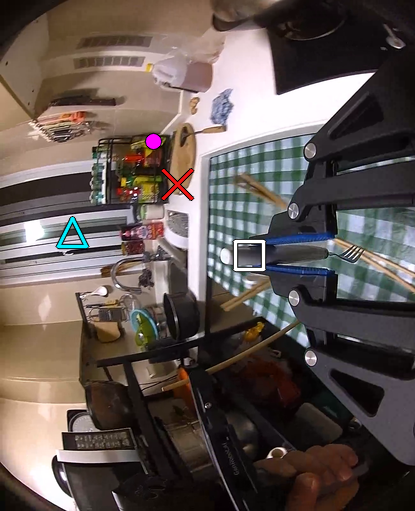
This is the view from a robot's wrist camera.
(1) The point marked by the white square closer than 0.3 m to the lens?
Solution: yes
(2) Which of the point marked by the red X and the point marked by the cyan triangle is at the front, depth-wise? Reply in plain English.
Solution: Between the point marked by the red X and the point marked by the cyan triangle, the one closer to the camera is the point marked by the red X.
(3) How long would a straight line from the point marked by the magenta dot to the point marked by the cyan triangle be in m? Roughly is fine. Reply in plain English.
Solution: The direct distance between the point marked by the magenta dot and the point marked by the cyan triangle works out to 0.79 m.
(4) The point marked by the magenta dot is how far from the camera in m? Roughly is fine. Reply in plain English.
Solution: The depth of the point marked by the magenta dot is 0.93 m.
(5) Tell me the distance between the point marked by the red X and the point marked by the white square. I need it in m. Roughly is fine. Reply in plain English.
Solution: The distance separating the point marked by the red X and the point marked by the white square is roughly 0.85 m.
